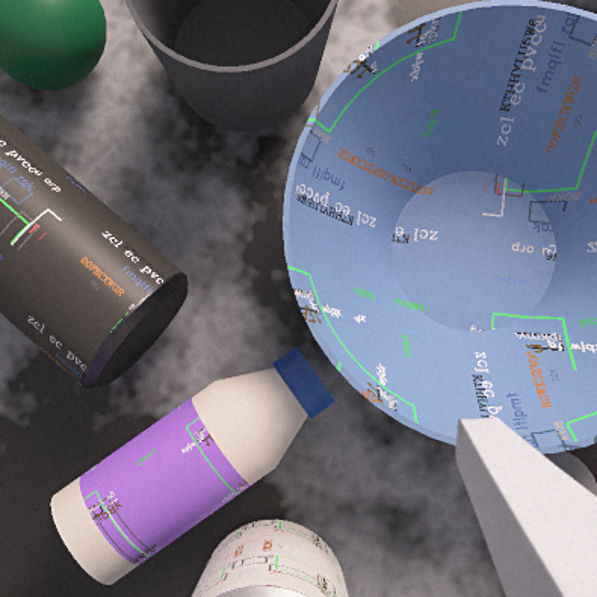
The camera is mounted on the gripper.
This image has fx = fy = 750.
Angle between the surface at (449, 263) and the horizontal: 0 deg
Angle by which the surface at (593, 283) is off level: 50 deg
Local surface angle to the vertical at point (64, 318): 68 deg
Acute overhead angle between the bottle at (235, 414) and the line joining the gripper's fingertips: 33 deg
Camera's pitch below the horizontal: 84 deg
